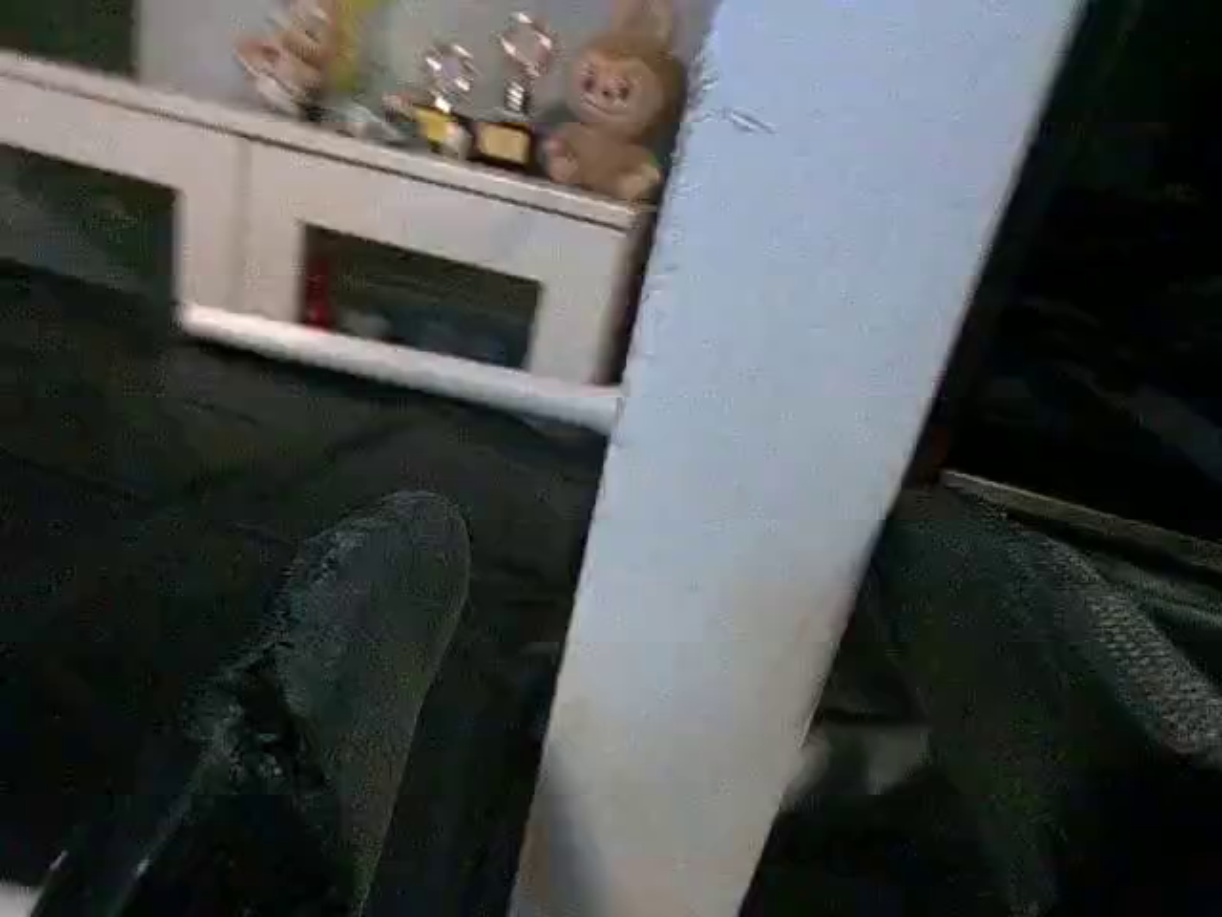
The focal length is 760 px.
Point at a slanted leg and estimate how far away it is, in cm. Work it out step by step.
Location: (802, 383)
Edge pixels: (624, 394), (896, 495)
Span in the image = √((896 - 624)² + (495 - 394)²) = 290 px
True span ≈ 3.5 cm
Depth = focal length × true span / span in the image = 760 × 3.5 / 290 = 9.2 cm
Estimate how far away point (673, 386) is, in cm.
8.8
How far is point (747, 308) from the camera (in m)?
0.086
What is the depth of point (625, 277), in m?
0.643
